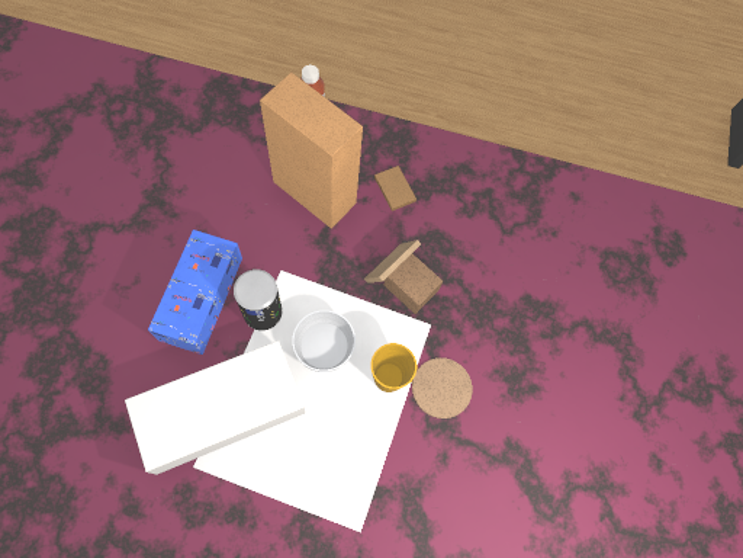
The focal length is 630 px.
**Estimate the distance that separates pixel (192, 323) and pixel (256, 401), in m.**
Roughly 0.161m

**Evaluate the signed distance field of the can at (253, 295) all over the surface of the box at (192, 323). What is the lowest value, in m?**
Roughly 0.035m

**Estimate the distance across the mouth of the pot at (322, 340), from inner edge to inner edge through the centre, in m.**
Roughly 0.097m

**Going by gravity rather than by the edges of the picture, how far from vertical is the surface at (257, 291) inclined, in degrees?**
Roughly 90°

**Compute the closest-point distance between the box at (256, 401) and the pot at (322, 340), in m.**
Roughly 0.017m

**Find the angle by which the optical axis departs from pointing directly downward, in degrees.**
Roughly 21°

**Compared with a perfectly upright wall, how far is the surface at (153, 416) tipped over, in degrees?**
Roughly 90°

